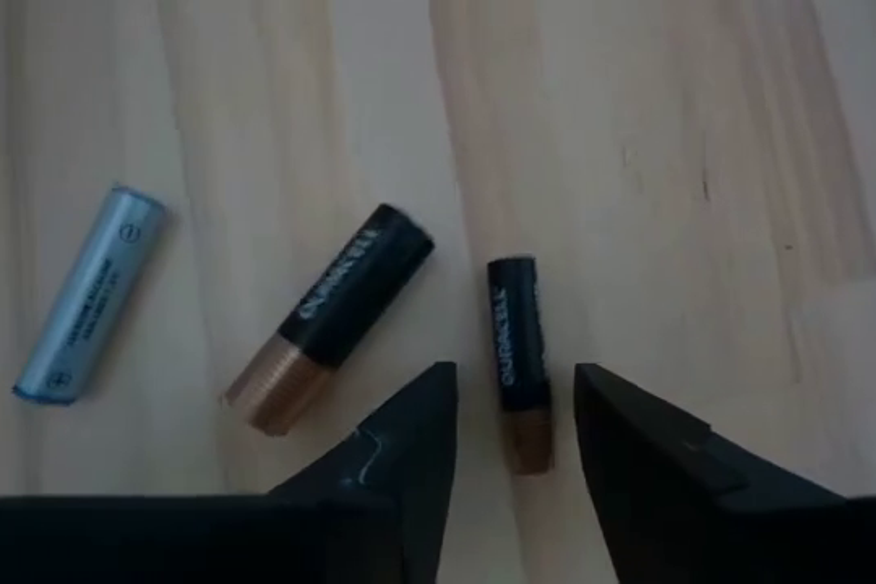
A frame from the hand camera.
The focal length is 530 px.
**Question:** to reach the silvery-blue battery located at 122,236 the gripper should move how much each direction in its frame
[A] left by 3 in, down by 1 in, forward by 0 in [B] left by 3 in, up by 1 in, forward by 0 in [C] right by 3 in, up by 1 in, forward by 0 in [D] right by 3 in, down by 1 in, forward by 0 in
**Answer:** B

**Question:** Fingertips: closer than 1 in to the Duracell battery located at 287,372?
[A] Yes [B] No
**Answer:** B

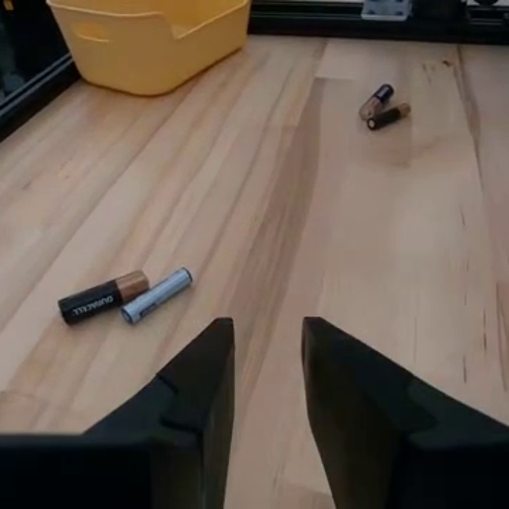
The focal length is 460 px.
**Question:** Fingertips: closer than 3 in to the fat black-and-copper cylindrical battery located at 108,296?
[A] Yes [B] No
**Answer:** B

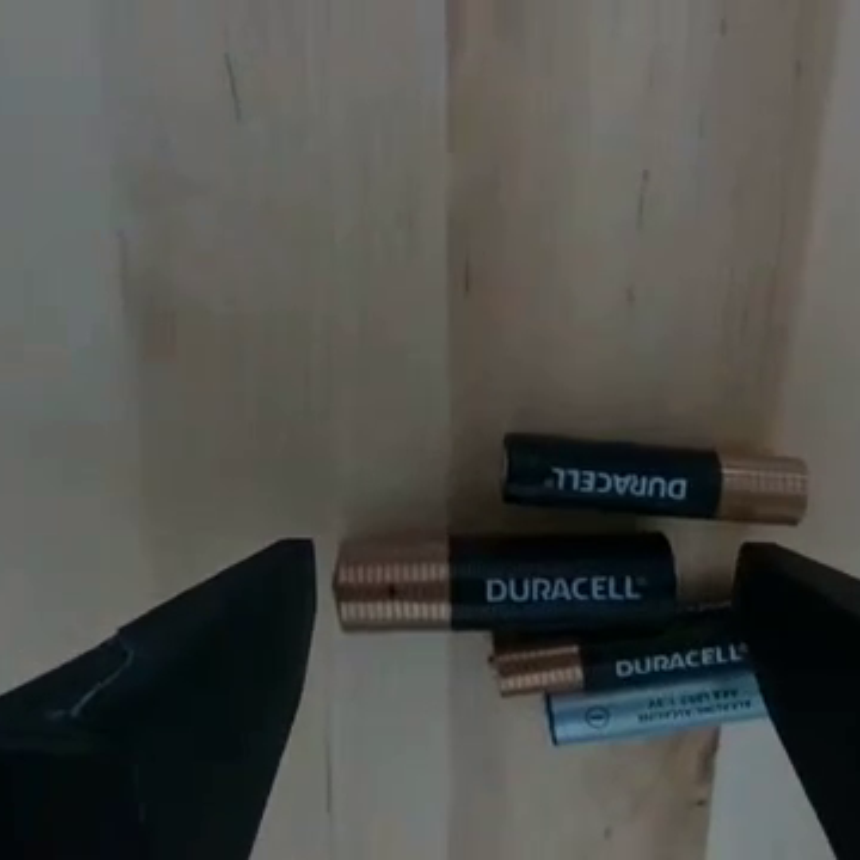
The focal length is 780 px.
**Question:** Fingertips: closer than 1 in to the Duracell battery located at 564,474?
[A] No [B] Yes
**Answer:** B

